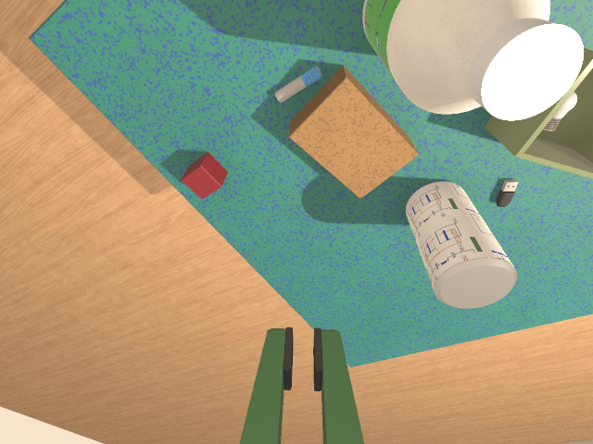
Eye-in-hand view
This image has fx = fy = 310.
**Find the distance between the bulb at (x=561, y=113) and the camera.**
10.7 inches

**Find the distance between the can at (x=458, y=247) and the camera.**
10.5 inches

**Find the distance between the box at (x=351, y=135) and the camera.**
10.7 inches

